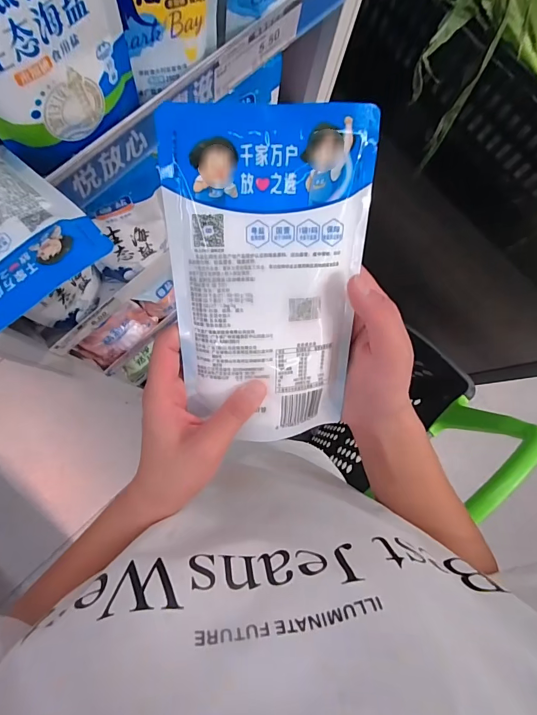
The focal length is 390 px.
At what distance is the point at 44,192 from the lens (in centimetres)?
25.9

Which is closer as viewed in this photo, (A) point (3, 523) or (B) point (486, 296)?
(B) point (486, 296)

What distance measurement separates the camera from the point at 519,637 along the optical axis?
0.623ft

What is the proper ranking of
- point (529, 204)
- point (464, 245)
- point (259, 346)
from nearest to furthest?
point (259, 346) < point (529, 204) < point (464, 245)

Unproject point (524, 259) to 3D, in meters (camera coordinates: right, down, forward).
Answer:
(0.415, -0.158, 0.661)

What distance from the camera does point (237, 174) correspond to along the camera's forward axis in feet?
0.677

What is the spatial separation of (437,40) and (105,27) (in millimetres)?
442

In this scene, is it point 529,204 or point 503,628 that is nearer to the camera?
point 503,628

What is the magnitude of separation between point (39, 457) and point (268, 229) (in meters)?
1.451

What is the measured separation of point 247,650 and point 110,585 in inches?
3.06

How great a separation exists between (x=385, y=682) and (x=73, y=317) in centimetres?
49.2

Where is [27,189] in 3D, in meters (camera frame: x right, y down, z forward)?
(-0.161, -0.112, 0.261)

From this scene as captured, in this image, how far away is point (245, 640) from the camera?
17.8 centimetres

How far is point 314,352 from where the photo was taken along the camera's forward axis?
0.252 metres

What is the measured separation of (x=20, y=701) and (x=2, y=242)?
0.790 feet

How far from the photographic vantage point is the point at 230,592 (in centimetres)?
20.0

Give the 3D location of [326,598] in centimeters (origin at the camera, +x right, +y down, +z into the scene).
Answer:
(3.0, 12.5, 19.7)

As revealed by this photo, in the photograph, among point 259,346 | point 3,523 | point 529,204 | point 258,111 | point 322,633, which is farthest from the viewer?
point 3,523

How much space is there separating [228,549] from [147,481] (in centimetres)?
6.7

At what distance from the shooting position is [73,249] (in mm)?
228

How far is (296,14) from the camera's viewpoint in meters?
0.354

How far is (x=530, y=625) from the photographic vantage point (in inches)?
7.87

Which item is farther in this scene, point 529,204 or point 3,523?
point 3,523
